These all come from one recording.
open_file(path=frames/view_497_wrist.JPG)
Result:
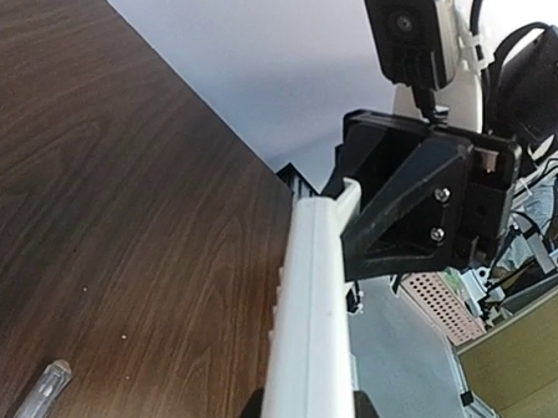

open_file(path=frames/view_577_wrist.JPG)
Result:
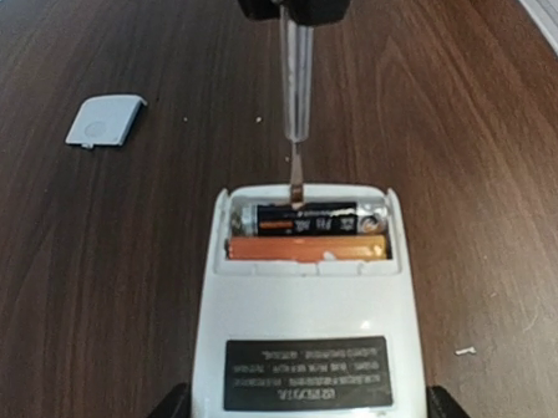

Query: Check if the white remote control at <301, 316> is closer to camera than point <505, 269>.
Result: yes
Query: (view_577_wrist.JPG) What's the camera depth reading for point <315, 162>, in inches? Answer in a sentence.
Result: Point <315, 162> has a depth from the camera of 6.9 in.
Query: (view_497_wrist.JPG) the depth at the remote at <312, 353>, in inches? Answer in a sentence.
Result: Relative to the camera, the remote at <312, 353> sits at a depth of 3.1 in.
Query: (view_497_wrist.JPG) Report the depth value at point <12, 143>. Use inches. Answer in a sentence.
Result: Point <12, 143> sits 11.0 in from the camera.
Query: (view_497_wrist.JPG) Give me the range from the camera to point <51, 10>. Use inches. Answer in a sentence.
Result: Point <51, 10> appears at a camera distance of 16.5 in.
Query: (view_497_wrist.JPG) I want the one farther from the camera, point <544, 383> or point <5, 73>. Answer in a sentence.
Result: For point <544, 383> versus point <5, 73>, the deeper object is point <544, 383>.
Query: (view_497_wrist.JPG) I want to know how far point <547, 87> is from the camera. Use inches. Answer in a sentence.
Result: The distance from the camera to point <547, 87> comes out to 7.8 in.
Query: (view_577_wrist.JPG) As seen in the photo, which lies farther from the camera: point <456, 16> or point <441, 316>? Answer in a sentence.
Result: When point <456, 16> and point <441, 316> are compared by camera distance, the farther is point <456, 16>.
